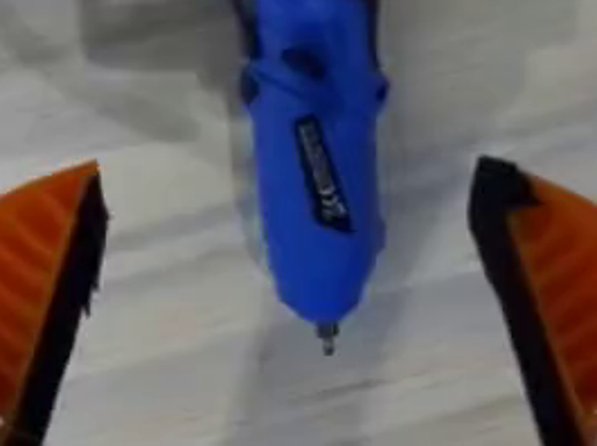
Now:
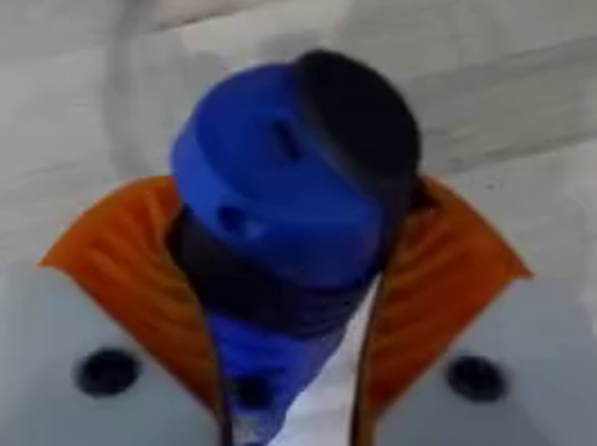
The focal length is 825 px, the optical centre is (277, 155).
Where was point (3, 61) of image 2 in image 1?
out of view
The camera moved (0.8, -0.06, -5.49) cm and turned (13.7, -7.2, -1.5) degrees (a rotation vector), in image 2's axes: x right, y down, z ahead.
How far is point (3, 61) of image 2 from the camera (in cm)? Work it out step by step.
Match in image 1: out of view, so can't triangulate
Depth ≈ 35.6 cm
